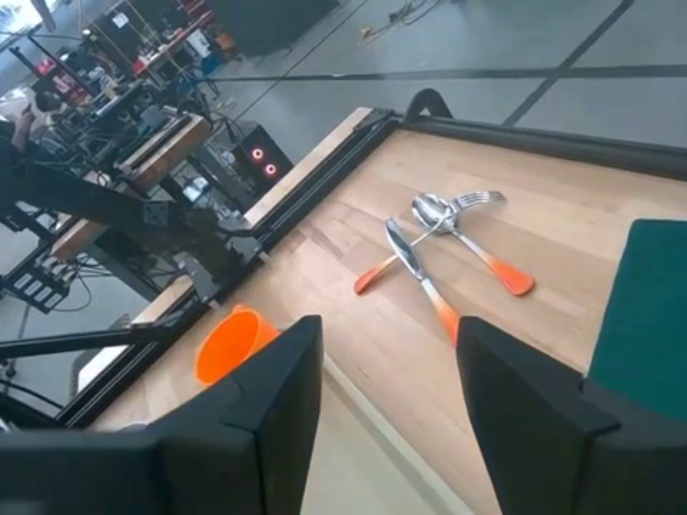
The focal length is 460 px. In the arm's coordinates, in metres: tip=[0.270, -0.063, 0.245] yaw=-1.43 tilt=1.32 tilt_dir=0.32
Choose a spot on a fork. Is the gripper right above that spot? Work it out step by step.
Fork: at (480, 198)
Spot straight below the gripper: below the picture
Error right in the picture ~ 0.000 m
Error up in the picture ~ 0.378 m
Picture right, in the arm's axes = (cos(yaw), sin(yaw)) = (cos(-1.43), sin(-1.43)) = (0.140, -0.990)
Picture up, in the arm's axes = (-sin(yaw), cos(yaw)) = (0.990, 0.140)
Move = error right * picture right + error up * picture up = 0.000 * (0.140, -0.990) + 0.378 * (0.990, 0.140) = (0.374, 0.053) m
New position = tip + move = (0.270, -0.063) + (0.374, 0.053) = (0.644, -0.010) m
Distance to move = sqrt(0.374**2 + 0.053**2) = 0.378 m
Lined up (within 0.02 m)? 0.378 >= 0.02, so no
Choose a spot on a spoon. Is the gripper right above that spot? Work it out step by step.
Spoon: at (432, 208)
Spot straight below the gripper: below the picture
Error right in the picture ~ -0.052 m
Error up in the picture ~ 0.384 m
Picture right, in the arm's axes = (cos(yaw), sin(yaw)) = (cos(-1.43), sin(-1.43)) = (0.140, -0.990)
Picture up, in the arm's axes = (-sin(yaw), cos(yaw)) = (0.990, 0.140)
Move = error right * picture right + error up * picture up = -0.052 * (0.140, -0.990) + 0.384 * (0.990, 0.140) = (0.373, 0.105) m
New position = tip + move = (0.270, -0.063) + (0.373, 0.105) = (0.643, 0.042) m
Distance to move = sqrt(0.373**2 + 0.105**2) = 0.387 m
Lined up (within 0.02 m)? 0.387 >= 0.02, so no
